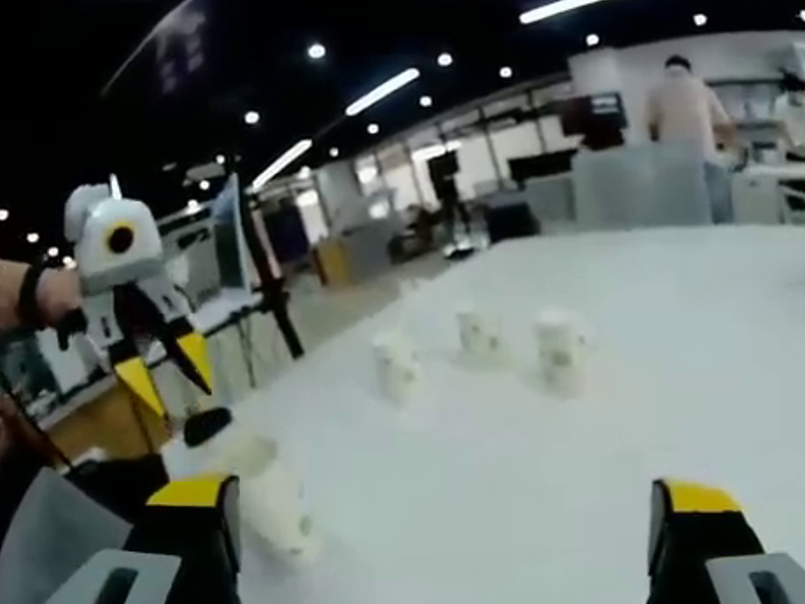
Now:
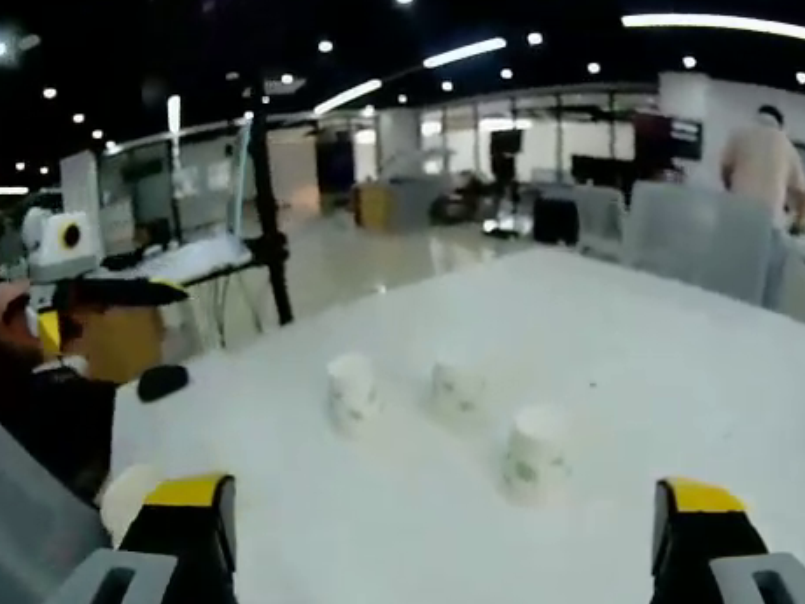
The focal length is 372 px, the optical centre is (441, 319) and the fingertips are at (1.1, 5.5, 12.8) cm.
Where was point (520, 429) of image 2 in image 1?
[546, 323]
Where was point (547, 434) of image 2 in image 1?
[570, 320]
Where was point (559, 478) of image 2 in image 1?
[589, 356]
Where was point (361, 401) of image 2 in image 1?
[409, 362]
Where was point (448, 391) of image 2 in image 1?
[476, 332]
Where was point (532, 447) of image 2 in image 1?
[560, 333]
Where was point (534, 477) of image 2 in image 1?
[569, 361]
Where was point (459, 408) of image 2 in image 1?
[488, 346]
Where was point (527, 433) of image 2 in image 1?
[553, 323]
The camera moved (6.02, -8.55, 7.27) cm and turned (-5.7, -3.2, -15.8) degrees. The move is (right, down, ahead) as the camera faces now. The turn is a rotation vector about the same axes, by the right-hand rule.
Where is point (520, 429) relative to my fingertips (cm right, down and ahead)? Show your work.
In image 1: (546, 323)
Lens distortion: small
Corrected for the turn = (546, 323) rotated by (5.7, 3.2, 15.8) degrees = (569, 318)
Disparity in y = 318 - 429 = -111 px
Pixels from centre = 318 - 319 = -1 px
Depth = (focal length × move down - pixels from centre × move ahead) / disparity = (372 × (-8.55) - (-1) × 7.27) / (-111) = (-3180.6 - (-7.27)) / (-111) = -3173.33 / (-111) = 28.6 cm
Right of the camera ≈ 6.4 cm
Down from the camera ≈ 8.9 cm
From the fingertips = (right, down, depth) - fingertips = (6.4, 8.9, 28.6) - (1.1, 5.5, 12.8) = (5.3, 3.4, 15.8) cm
Would the fingertips close on that exact spot? no
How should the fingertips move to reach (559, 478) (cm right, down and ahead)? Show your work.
In image 1: (589, 356)
Lens distortion: too large to triangulate
Depth ≈ 27.9 cm
Right of the camera ≈ 9.8 cm
Down from the camera ≈ 13.3 cm
From the fingertips = (right, down, depth) - fingertips = (9.8, 13.3, 27.9) - (1.1, 5.5, 12.8) = (8.7, 7.8, 15.1) cm
Would the fingertips close on that exact spot? no
